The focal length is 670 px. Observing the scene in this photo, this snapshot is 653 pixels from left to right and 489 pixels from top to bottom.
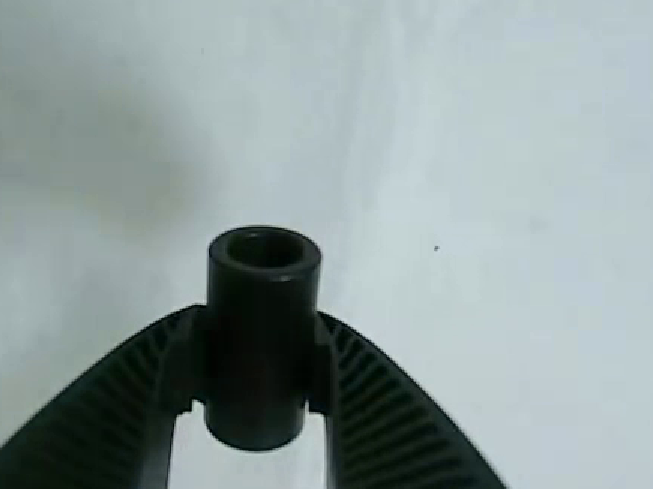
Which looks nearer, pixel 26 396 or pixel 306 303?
pixel 306 303

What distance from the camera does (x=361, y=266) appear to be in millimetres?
165

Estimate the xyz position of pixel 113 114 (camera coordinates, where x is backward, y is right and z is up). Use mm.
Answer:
(-146, -47, 29)

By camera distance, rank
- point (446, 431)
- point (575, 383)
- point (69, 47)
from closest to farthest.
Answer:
point (446, 431) < point (69, 47) < point (575, 383)

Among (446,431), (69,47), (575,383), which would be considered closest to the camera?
(446,431)

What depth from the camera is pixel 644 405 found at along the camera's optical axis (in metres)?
0.188

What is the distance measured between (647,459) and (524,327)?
56 mm

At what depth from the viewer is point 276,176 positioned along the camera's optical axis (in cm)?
15.5

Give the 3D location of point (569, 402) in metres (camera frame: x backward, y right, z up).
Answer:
(-0.184, 0.064, -0.042)

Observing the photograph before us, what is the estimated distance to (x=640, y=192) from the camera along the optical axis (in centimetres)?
17.2

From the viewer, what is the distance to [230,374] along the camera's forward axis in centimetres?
12.0

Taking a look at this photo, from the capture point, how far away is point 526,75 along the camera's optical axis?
0.525 feet

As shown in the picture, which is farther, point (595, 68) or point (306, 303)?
point (595, 68)

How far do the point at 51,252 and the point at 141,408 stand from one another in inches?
2.67

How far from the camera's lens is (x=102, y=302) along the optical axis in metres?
0.156

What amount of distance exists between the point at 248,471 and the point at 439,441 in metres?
0.092

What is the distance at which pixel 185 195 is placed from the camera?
0.502ft

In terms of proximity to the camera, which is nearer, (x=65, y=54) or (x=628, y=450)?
(x=65, y=54)

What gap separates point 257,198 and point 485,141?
0.055 m

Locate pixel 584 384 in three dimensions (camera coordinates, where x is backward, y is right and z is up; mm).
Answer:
(-184, 67, -37)

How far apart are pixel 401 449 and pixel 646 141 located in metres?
0.114

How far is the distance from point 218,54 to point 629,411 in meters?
0.141

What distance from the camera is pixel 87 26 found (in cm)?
14.0
